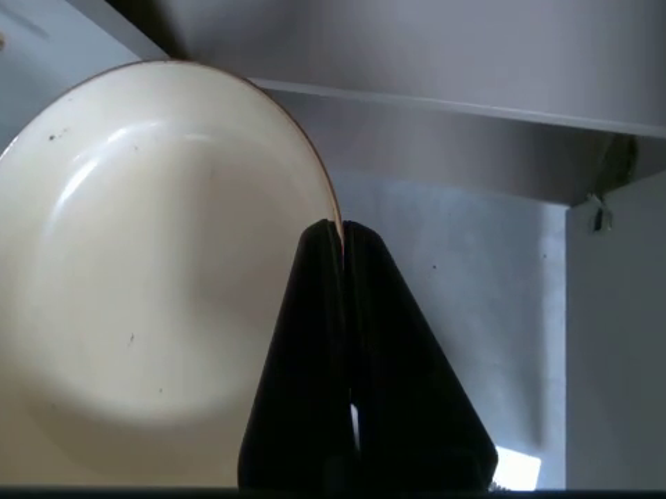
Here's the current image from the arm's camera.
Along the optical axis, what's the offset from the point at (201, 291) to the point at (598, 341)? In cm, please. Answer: The point at (598, 341) is 28.9 cm farther back.
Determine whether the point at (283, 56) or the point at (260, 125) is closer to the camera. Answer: That's the point at (260, 125).
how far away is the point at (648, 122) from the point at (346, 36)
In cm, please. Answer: approx 23.1 cm
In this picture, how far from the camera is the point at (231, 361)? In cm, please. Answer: About 17.7 cm.
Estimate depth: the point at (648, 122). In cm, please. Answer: About 33.0 cm from the camera.
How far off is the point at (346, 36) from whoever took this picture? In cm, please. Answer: The camera is 37.7 cm from the point at (346, 36).
